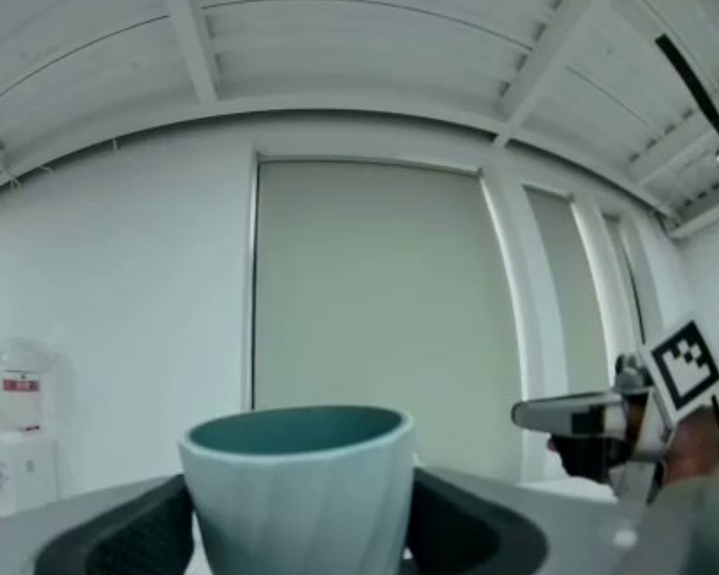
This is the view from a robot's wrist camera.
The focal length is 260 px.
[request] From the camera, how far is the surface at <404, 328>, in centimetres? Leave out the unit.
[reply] 146.9
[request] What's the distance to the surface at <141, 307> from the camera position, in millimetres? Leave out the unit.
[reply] 1034
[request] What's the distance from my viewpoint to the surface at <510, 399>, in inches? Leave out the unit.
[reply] 58.3
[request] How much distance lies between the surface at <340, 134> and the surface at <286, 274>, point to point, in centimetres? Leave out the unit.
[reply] 100.6
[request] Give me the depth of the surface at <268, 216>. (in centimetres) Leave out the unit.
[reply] 154.6
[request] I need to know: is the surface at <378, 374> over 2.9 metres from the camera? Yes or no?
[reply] no
